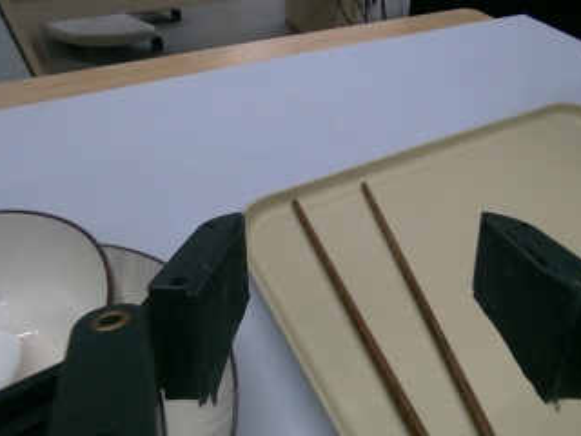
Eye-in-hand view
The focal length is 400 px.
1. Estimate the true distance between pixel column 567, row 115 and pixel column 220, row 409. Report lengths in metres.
They're about 0.411 metres apart.
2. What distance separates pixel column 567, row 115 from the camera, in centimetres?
Maybe 37.2 centimetres.
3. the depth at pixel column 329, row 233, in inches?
That's 10.4 inches.
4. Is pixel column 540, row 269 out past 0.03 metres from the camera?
yes
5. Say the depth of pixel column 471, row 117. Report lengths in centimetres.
It's roughly 37.2 centimetres from the lens.
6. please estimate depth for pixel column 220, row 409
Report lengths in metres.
I'd estimate 0.169 metres.
